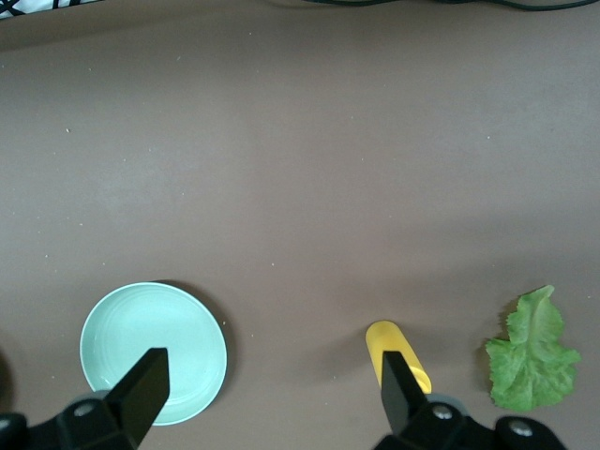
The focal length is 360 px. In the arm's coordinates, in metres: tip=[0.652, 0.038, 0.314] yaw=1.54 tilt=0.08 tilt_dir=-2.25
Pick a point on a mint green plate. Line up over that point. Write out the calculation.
Mint green plate: at (142, 316)
Spot straight below the gripper: (307, 255)
Offset right in the image ≈ -0.225 m
Offset up in the image ≈ -0.081 m
Image right, in the arm's axes = (cos(yaw), sin(yaw)) = (cos(1.54), sin(1.54)) = (0.031, 1.000)
Image up, in the arm's axes = (-sin(yaw), cos(yaw)) = (-1.000, 0.031)
Move = offset right × image right + offset up × image up = -0.225 × (0.031, 1.000) + (-0.081) × (-1.000, 0.031) = (0.074, -0.228) m
Target = tip + move = (0.652, 0.038) + (0.074, -0.228) = (0.726, -0.190) m
Length of the move = √(0.074² + (-0.228)²) = 0.240 m
Already lined up (within 0.02 m)? 0.240 ≥ 0.02, so no
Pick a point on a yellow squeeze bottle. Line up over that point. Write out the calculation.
Yellow squeeze bottle: at (384, 337)
Spot straight below the gripper: (307, 255)
Offset right in the image ≈ 0.093 m
Offset up in the image ≈ -0.092 m
Image right, in the arm's axes = (cos(yaw), sin(yaw)) = (cos(1.54), sin(1.54)) = (0.031, 1.000)
Image up, in the arm's axes = (-sin(yaw), cos(yaw)) = (-1.000, 0.031)
Move = offset right × image right + offset up × image up = 0.093 × (0.031, 1.000) + (-0.092) × (-1.000, 0.031) = (0.095, 0.090) m
Target = tip + move = (0.652, 0.038) + (0.095, 0.090) = (0.747, 0.128) m
Length of the move = √(0.095² + 0.090²) = 0.131 m
Already lined up (within 0.02 m)? 0.131 ≥ 0.02, so no
